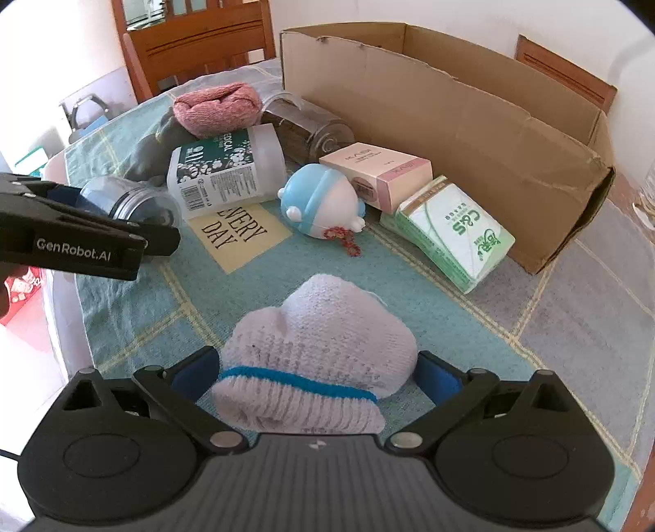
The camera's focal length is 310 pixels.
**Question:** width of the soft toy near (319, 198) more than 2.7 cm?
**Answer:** yes

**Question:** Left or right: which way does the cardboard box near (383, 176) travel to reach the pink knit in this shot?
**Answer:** left

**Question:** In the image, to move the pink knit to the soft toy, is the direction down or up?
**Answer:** down

